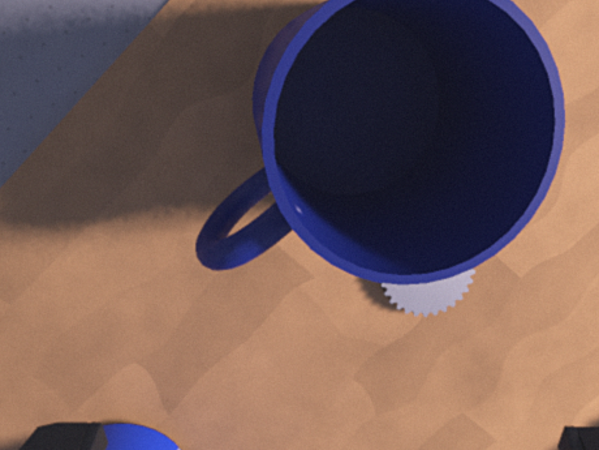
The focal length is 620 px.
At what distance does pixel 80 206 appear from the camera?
0.896ft

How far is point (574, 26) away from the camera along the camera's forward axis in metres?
0.272

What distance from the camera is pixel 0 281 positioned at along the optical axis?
0.279m

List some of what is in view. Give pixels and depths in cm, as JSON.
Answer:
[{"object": "mug", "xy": [399, 132], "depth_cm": 27.3}]

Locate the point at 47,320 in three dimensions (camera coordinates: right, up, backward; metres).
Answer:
(-0.113, -0.043, -0.285)

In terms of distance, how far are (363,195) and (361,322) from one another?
6.6 centimetres

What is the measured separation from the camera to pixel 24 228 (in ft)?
0.897

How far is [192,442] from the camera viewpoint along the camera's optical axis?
0.309 metres

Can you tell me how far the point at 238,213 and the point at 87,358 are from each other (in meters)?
0.111

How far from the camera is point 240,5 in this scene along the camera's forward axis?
0.844 ft

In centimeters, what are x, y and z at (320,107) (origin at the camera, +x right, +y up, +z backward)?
(0.9, 5.0, -26.7)

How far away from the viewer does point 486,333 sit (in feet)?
1.014

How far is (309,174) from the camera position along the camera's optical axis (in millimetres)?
274

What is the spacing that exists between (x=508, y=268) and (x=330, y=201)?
4.14 inches
